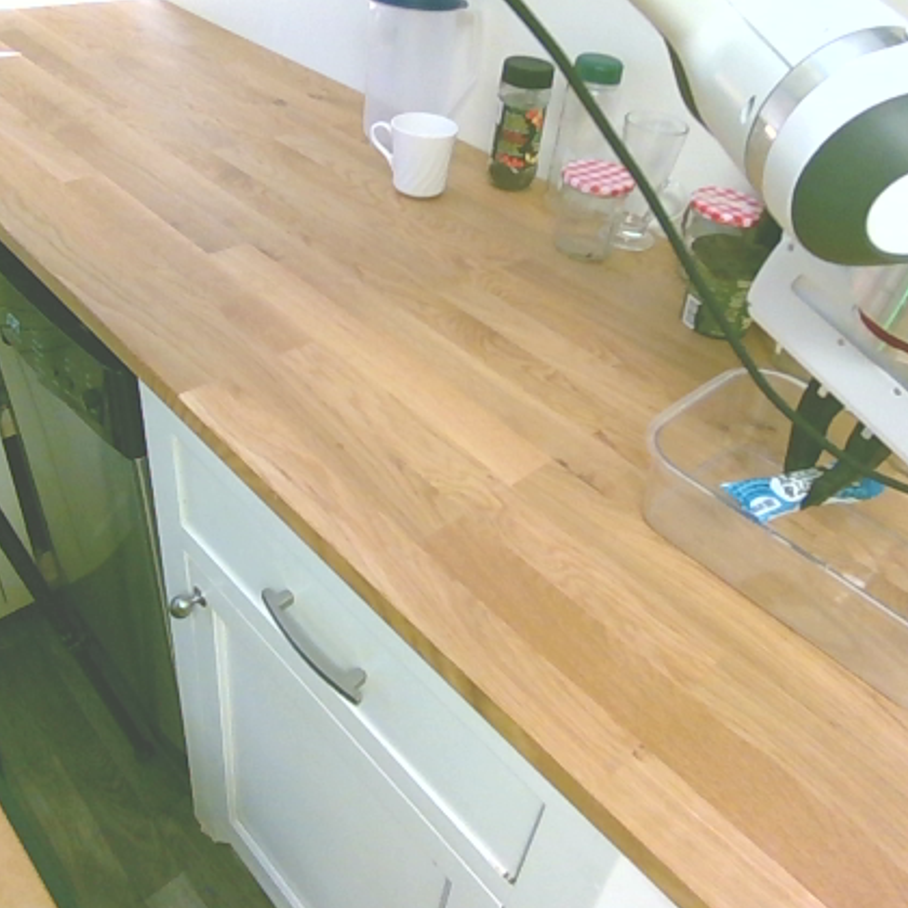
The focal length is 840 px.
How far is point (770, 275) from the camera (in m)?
0.543
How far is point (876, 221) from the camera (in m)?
0.349
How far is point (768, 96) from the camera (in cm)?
37.6
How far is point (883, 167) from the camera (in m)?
0.334
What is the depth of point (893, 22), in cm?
35.7
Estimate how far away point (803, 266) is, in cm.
51.7
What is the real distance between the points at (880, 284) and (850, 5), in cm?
14.2
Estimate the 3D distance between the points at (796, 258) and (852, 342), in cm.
6.3
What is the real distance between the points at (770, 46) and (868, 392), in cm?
21.9
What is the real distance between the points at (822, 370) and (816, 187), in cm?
20.5
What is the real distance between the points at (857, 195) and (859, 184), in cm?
0.5
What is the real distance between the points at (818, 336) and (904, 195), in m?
0.190
